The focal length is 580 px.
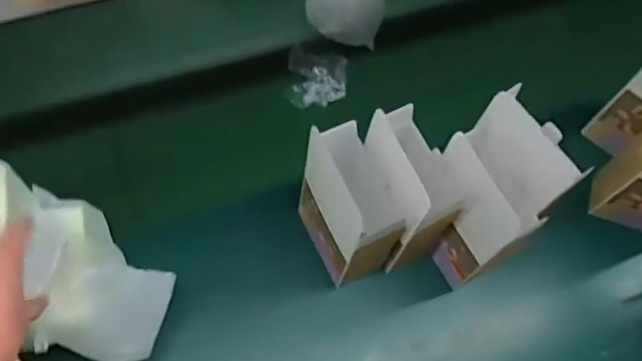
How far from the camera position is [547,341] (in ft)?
2.603

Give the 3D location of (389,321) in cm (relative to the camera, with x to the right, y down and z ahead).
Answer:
(8.6, 18.3, 75.5)

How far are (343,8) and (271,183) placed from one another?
32.2 cm

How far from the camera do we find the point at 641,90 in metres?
0.772

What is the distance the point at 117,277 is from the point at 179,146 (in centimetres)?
20.0

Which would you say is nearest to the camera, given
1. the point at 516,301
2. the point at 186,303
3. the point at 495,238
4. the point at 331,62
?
the point at 495,238

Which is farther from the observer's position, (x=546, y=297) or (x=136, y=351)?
(x=546, y=297)

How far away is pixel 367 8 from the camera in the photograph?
908mm

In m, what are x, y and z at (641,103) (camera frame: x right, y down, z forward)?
(0.404, -0.096, 0.779)

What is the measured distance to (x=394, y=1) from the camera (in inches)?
46.98

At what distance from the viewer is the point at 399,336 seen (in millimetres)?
755

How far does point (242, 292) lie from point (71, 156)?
0.929ft

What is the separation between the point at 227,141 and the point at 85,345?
0.305 metres

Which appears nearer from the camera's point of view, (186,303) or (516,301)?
(186,303)

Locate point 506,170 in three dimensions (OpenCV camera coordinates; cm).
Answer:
(19.7, -1.0, 64.3)

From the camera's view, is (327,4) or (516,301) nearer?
(516,301)

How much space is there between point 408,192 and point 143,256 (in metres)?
0.350

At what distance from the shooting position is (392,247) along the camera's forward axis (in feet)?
2.304

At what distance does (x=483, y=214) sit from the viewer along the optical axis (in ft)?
2.013

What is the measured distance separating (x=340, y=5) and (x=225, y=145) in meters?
0.310

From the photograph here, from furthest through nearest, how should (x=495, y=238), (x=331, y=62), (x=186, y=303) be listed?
(x=331, y=62)
(x=186, y=303)
(x=495, y=238)

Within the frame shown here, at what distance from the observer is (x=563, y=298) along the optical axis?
0.796 m

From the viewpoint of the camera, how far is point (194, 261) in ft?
2.391
